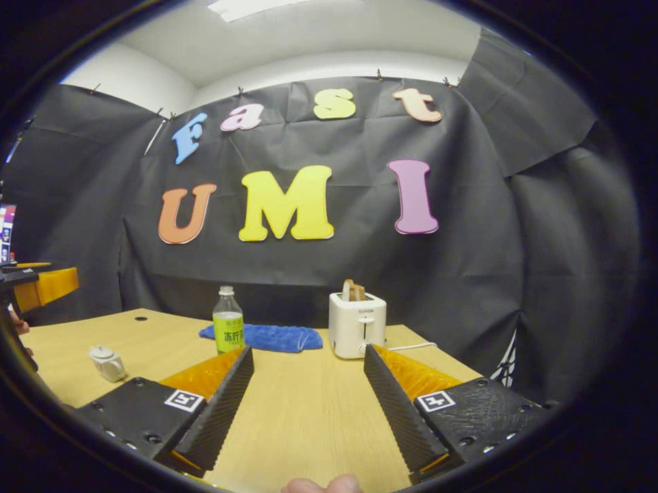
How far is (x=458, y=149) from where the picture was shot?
2.312ft

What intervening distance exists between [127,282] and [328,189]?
1149mm

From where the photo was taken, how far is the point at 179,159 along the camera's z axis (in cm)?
94.5

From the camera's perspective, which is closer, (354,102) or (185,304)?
(185,304)

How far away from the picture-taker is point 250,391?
0.304m

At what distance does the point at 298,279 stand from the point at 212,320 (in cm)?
41.5

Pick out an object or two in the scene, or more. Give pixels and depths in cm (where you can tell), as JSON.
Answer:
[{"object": "blue towel", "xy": [273, 337], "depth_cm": 57.4}, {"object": "white toaster", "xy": [358, 324], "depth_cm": 46.5}, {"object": "water bottle", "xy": [227, 329]}, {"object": "light wooden table", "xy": [297, 411], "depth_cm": 25.3}]

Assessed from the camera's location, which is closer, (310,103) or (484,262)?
(484,262)

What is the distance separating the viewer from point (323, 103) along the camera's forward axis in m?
0.928

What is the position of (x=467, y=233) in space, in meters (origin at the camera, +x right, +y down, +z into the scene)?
(0.478, -0.055, 0.651)

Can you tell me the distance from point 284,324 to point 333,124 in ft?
3.244

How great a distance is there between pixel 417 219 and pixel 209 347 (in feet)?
2.558

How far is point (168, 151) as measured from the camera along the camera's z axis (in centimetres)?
96.3

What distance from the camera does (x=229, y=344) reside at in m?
0.353

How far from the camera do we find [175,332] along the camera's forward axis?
1.774 feet

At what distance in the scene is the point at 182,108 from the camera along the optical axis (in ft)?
3.698

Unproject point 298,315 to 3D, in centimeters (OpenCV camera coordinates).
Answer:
(-10.3, 27.1, 72.3)

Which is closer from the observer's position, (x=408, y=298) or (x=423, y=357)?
(x=423, y=357)
